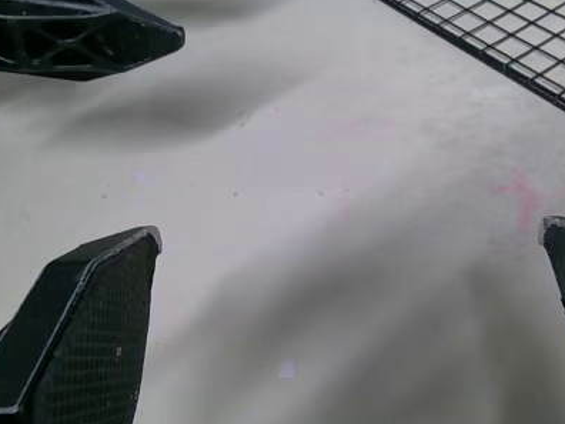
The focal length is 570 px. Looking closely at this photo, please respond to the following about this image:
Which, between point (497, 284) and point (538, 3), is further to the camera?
point (538, 3)

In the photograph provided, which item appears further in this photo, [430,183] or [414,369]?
[430,183]

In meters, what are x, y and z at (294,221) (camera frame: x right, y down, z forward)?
(0.004, 0.003, 0.182)

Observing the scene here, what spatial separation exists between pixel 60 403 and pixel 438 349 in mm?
107

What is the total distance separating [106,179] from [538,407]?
159mm

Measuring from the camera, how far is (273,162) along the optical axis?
202mm

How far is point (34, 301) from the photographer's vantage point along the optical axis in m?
0.070

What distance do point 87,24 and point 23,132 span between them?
0.115 m

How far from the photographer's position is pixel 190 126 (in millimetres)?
220

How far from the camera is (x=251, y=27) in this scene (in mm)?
255

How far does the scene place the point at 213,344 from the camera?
6.20 inches

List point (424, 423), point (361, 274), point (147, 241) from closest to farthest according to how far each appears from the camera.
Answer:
point (147, 241) → point (424, 423) → point (361, 274)

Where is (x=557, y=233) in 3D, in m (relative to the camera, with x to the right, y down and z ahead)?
(0.048, 0.004, 0.097)

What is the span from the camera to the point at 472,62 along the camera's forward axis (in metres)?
0.219

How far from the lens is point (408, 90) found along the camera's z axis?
0.215m

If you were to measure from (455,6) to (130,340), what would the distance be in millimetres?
217

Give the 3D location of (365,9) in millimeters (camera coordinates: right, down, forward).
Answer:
(38, -92, 254)

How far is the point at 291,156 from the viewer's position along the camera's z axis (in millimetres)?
202

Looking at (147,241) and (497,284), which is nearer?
(147,241)

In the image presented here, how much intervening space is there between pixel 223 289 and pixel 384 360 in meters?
0.052

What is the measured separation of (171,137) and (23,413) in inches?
6.62

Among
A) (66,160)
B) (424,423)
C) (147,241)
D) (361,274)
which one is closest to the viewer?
(147,241)

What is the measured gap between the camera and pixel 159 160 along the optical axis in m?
0.211
